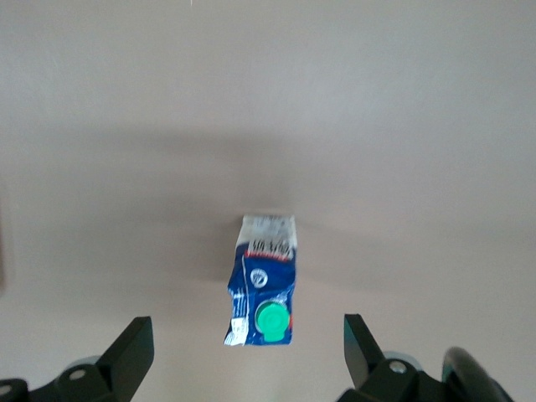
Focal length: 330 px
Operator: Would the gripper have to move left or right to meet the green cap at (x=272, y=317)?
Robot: Should be right.
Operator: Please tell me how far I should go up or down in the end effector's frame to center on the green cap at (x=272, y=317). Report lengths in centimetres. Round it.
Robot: It's 6 cm down.
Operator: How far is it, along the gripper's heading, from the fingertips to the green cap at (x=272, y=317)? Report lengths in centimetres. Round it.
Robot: 13 cm.
